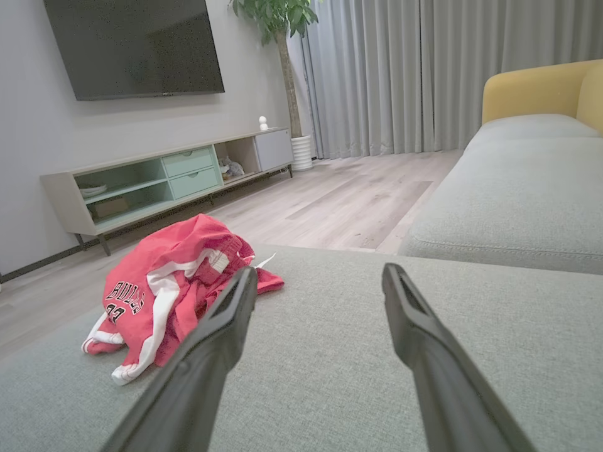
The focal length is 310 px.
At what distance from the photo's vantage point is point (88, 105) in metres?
2.018

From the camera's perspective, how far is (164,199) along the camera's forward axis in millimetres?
2235

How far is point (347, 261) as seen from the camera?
44.7cm

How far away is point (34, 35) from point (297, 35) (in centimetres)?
263.8

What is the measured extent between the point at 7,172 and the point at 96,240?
23.36 inches

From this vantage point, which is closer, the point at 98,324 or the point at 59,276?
the point at 98,324

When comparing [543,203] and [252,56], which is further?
[252,56]

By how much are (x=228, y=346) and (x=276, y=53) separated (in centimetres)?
387.6

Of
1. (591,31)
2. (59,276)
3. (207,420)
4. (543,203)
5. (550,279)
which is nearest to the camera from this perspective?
(207,420)

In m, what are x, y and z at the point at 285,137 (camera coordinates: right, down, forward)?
(-0.151, -0.858, 3.105)

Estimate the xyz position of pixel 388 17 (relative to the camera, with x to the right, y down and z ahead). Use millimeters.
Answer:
(872, -2086, 3196)

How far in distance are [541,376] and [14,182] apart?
92.14 inches

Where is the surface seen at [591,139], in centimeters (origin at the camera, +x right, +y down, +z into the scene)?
(103.7, -31.2, 106.0)

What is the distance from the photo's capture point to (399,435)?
0.610ft

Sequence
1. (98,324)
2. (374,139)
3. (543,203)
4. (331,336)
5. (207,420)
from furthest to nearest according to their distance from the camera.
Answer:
(374,139)
(543,203)
(98,324)
(331,336)
(207,420)

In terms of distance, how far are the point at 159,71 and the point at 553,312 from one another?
104.95 inches

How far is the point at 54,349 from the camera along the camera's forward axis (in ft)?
1.255

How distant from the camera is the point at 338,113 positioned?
150.51 inches

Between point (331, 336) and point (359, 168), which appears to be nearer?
point (331, 336)

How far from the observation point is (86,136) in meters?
2.016

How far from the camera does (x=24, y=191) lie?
1.771 m

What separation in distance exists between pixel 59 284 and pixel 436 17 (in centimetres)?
365.8

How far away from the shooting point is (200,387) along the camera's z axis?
0.067 m
